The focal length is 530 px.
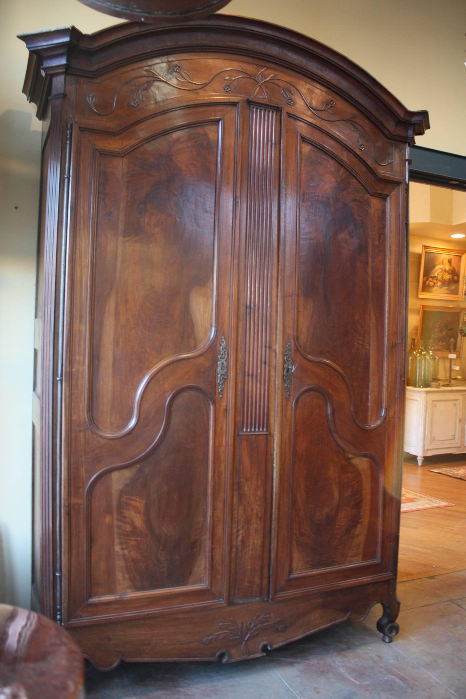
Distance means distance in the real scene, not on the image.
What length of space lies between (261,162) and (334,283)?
53 centimetres

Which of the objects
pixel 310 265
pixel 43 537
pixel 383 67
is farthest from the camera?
pixel 383 67

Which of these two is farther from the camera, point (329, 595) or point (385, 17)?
point (385, 17)

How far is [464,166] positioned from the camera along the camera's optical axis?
302 cm

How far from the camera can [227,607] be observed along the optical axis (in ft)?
6.25

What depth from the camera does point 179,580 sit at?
1.85 metres

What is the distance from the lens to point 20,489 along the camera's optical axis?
85.7 inches

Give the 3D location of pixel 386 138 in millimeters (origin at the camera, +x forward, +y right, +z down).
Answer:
(2191, 632, -866)

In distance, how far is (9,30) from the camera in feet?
7.01

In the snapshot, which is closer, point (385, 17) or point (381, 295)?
point (381, 295)

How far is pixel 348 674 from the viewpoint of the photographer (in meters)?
2.01

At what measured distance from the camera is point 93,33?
164 cm

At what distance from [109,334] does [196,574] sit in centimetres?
90

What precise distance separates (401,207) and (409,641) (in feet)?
6.03

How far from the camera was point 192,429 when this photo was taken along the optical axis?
1.85 m

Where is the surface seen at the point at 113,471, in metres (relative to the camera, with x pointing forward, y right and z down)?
(1.76, -0.39, 0.40)

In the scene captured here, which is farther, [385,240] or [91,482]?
[385,240]

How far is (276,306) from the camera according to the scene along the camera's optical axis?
194cm

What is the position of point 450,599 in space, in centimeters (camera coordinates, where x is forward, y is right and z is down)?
(269, 110, 126)

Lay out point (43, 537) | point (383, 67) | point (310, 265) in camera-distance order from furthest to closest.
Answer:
point (383, 67) > point (310, 265) > point (43, 537)

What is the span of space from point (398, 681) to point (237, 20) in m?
2.43

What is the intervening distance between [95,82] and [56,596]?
5.41 feet

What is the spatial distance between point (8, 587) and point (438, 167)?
295 cm
